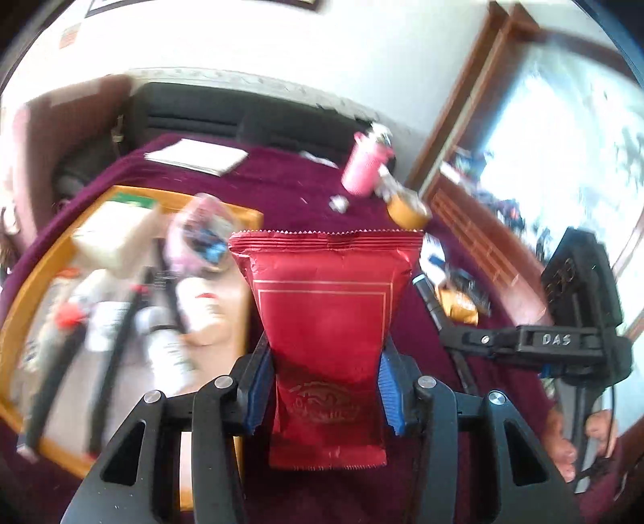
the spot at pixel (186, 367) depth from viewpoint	0.152 meters.
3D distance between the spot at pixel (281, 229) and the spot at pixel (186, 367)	0.268 meters.
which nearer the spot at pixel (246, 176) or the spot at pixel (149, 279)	The spot at pixel (149, 279).
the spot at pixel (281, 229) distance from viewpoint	0.380 meters.
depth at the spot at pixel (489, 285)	0.501 meters.
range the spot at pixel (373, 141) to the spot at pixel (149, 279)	0.547 meters.
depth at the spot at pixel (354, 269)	0.087 meters.
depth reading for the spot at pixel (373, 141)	0.533 meters.
